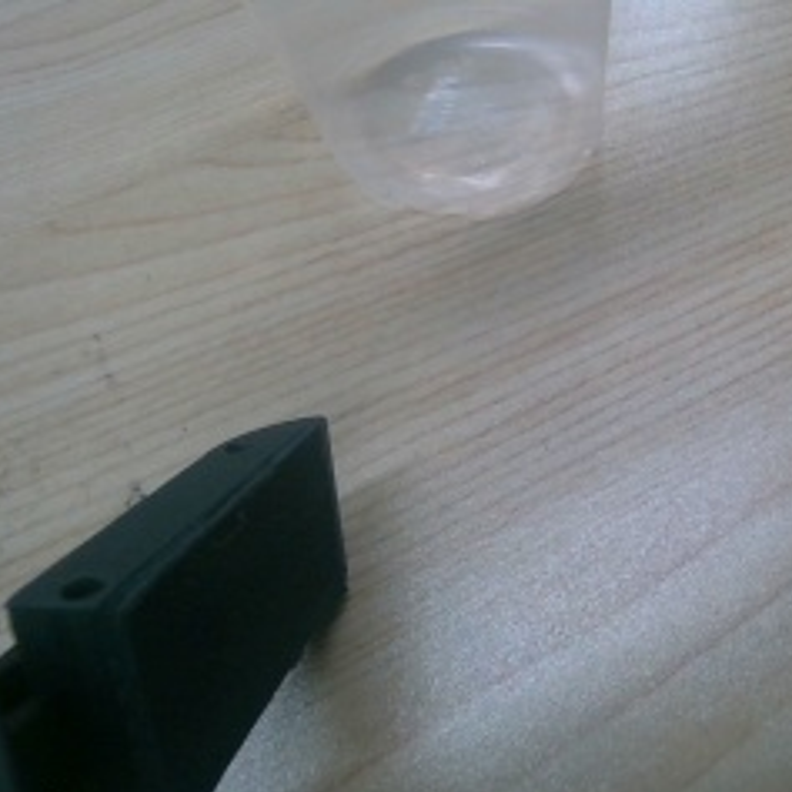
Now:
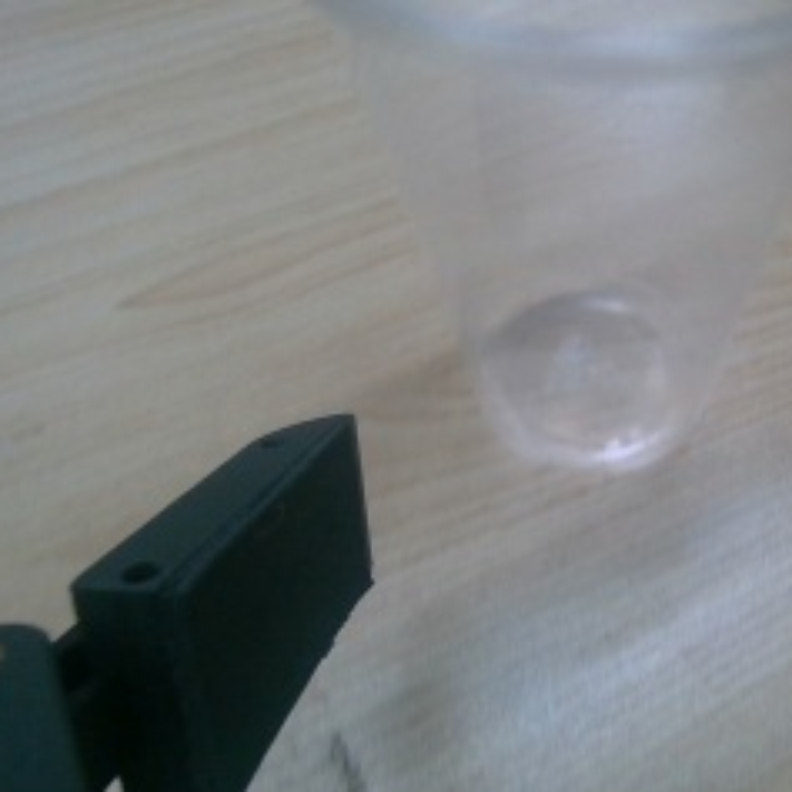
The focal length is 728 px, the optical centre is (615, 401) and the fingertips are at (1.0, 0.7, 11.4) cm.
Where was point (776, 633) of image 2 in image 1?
[654, 381]
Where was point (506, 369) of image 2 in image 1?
[369, 113]
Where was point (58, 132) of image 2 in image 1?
out of view
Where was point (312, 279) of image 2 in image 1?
[160, 25]
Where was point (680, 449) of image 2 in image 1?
[562, 191]
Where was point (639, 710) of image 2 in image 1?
[484, 457]
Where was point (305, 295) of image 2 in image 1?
[151, 42]
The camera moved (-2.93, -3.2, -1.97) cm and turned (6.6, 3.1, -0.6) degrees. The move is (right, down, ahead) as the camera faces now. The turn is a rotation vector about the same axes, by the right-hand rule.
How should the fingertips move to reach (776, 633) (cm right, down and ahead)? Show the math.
Match in image 1: (654, 381)
Lens distortion: small
Without the rotation = (654, 381) rotated by (-6.6, -3.1, 0.6) degrees = (614, 465)
Shift in y = 465 - 633 = -168 px
Pixels from centre = 465 - 401 = 64 px
Depth = (focal length * move down - pixels from centre * move ahead) / shift = (728 * (-3.2) - 64 * (-1.97)) / (-168) = (-2329.6 - (-126.08)) / (-168) = -2203.52 / (-168) = 13.1 cm
Right of the camera = (x - centre x) * depth / focal length = (776 - 615) * 13.1 / 728 = 2.9 cm
Down from the camera = (y - centre y) * depth / focal length = (633 - 401) * 13.1 / 728 = 4.2 cm
Offset = (right, down, depth) - fingertips = (2.9, 4.2, 13.1) - (1.0, 0.7, 11.4) = (1.9, 3.5, 1.7) cm
Is that point where the fingertips would close? no
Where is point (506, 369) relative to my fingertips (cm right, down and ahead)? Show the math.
Match in image 1: (369, 113)
Lens distortion: small
Without the rotation = (369, 113) rotated by (-6.6, -3.1, 0.6) degrees = (337, 199)
Shift in y = 199 - 369 = -170 px
Pixels from centre = 199 - 401 = -202 px
Depth = (focal length * move down - pixels from centre * move ahead) / shift = (728 * (-3.2) - (-202) * (-1.97)) / (-170) = (-2329.6 - 397.94) / (-170) = -2727.54 / (-170) = 16.0 cm
Right of the camera = (x - centre x) * depth / focal length = (506 - 615) * 16.0 / 728 = -2.4 cm
Down from the camera = (y - centre y) * depth / focal length = (369 - 401) * 16.0 / 728 = -0.7 cm
Offset = (right, down, depth) - fingertips = (-2.4, -0.7, 16.0) - (1.0, 0.7, 11.4) = (-3.4, -1.4, 4.6) cm
Is that point where the fingertips would close? no
